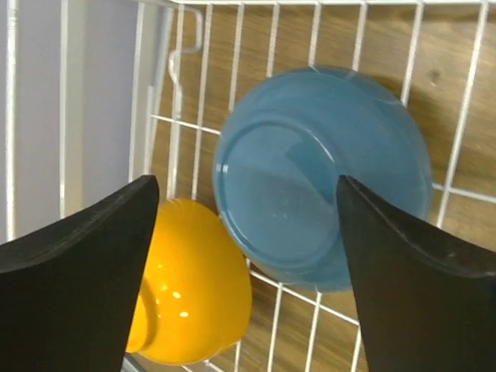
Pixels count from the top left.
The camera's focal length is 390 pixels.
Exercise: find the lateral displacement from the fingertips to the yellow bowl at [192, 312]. Left by 1.3 in
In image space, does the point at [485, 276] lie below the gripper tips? Yes
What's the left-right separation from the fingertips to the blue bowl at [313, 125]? Right by 1.0 in
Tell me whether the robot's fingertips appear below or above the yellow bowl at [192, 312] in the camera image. Above
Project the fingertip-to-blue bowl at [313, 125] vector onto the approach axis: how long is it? 0.7 in
